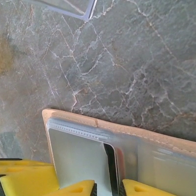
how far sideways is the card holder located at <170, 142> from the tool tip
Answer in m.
Should be 0.023 m right.
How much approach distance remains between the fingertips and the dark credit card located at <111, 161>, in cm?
That'd be 0.7 cm.
